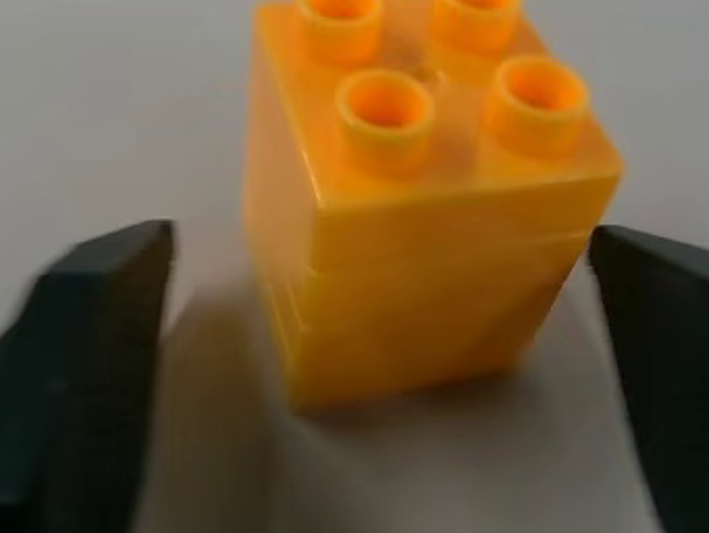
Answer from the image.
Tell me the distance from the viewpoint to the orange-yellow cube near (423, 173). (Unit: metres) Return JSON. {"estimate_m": 0.075}
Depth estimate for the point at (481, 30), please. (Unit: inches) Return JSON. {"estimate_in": 3.4}
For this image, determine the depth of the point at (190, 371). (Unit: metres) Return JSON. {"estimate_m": 0.098}
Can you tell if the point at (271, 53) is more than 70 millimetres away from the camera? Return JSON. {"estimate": true}
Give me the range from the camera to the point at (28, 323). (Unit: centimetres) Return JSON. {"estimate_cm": 7.2}
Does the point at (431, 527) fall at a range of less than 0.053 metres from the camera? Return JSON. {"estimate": false}
